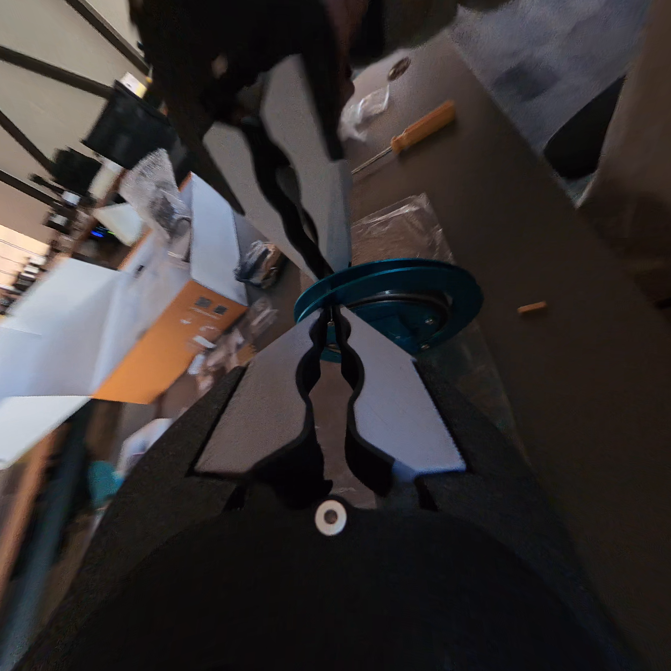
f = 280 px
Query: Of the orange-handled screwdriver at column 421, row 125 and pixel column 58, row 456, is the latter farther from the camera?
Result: yes
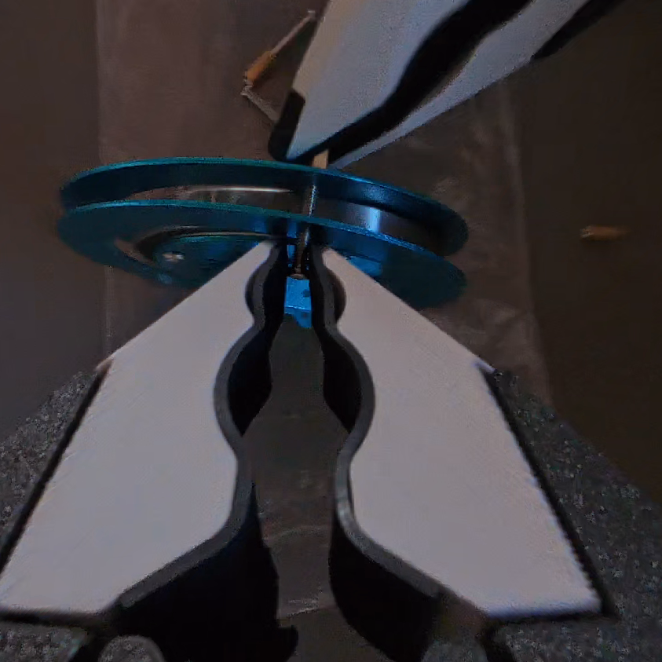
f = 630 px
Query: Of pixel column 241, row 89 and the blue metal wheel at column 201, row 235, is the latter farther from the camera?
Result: no
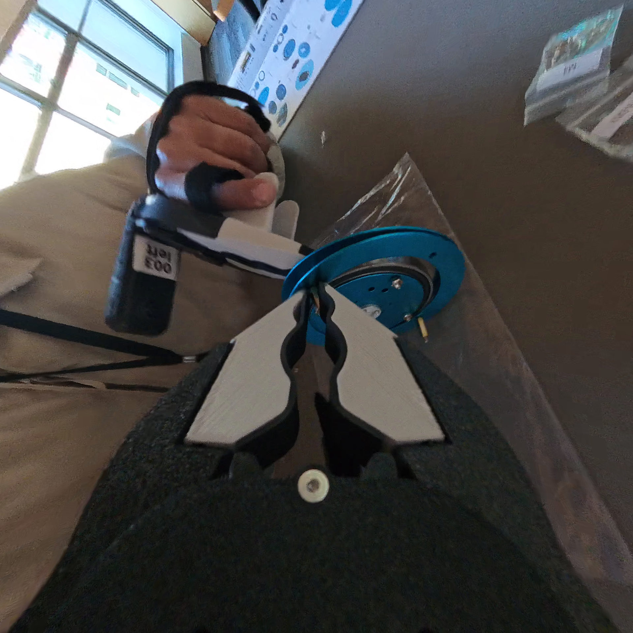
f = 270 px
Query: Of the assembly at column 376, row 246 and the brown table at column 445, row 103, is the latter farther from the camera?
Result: yes
